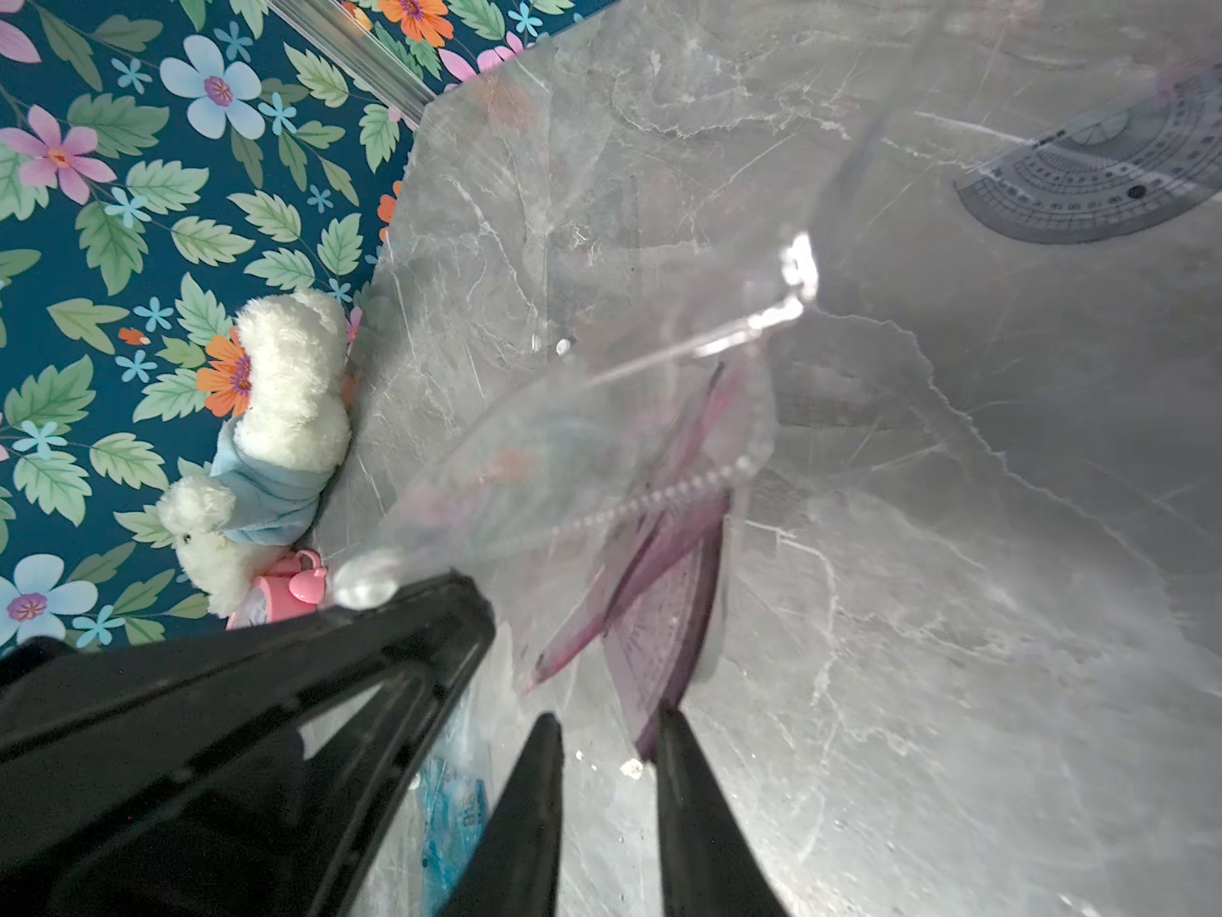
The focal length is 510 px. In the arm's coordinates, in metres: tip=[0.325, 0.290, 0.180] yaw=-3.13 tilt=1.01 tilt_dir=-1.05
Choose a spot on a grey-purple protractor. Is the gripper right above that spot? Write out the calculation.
Grey-purple protractor: pixel (1123, 158)
Spot straight below the gripper: (840, 696)
Error right in the image ≈ 0.137 m
Error up in the image ≈ 0.188 m
Image right, in the arm's axes = (cos(yaw), sin(yaw)) = (cos(-3.13), sin(-3.13)) = (-1.000, -0.012)
Image up, in the arm's axes = (-sin(yaw), cos(yaw)) = (0.012, -1.000)
Move = error right × image right + error up × image up = 0.137 × (-1.000, -0.012) + 0.188 × (0.012, -1.000) = (-0.135, -0.190) m
New position = tip + move = (0.325, 0.290) + (-0.135, -0.190) = (0.190, 0.100) m
Distance to move = √((-0.135)² + (-0.190)²) = 0.233 m
Lined up (within 0.02 m)? 0.233 ≥ 0.02, so no
